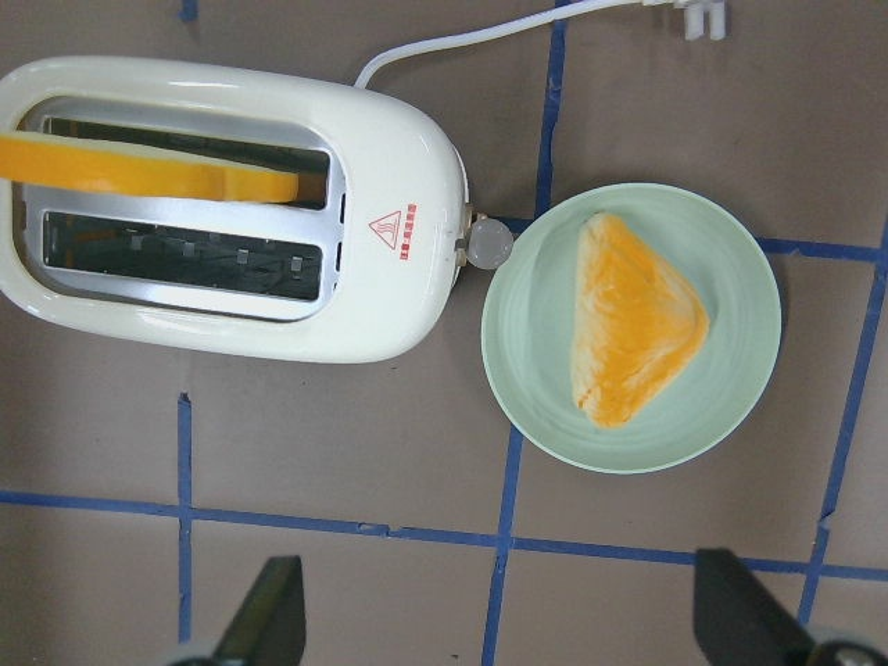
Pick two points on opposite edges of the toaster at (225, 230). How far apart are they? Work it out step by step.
Actual size ~ 12.6 cm
Endpoints: (211, 349), (245, 71)
Apparent size = sqrt((245 - 211)**2 + (349 - 71)**2) = 280 px
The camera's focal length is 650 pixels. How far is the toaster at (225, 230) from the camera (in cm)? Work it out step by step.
Depth = focal length * actual size / apparent size = 650 * 12.6 / 280 = 29.2 cm
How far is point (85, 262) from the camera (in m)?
0.31
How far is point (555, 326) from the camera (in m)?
0.45
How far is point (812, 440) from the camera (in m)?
0.46
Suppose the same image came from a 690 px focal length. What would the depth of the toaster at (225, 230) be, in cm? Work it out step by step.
Depth = focal length * actual size / apparent size = 690 * 12.6 / 280 = 31.1 cm
